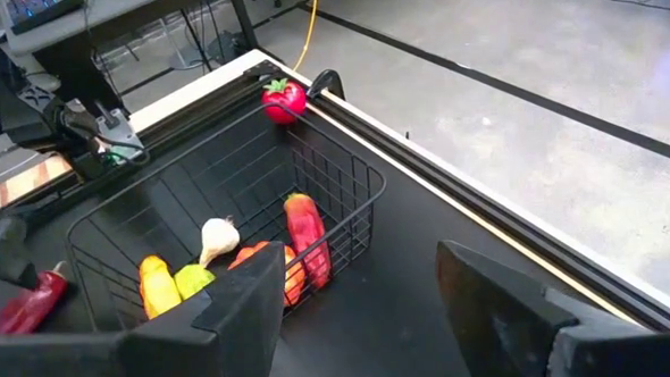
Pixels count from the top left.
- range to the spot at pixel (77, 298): 0.485 meters
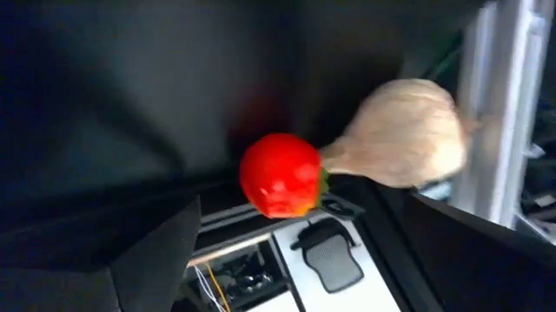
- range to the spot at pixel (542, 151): 0.274 meters
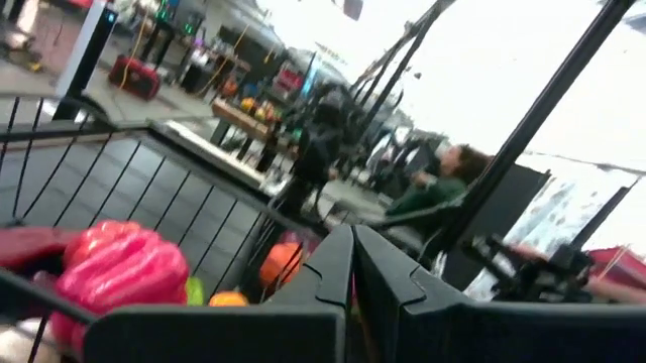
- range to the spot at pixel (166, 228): 0.437 meters
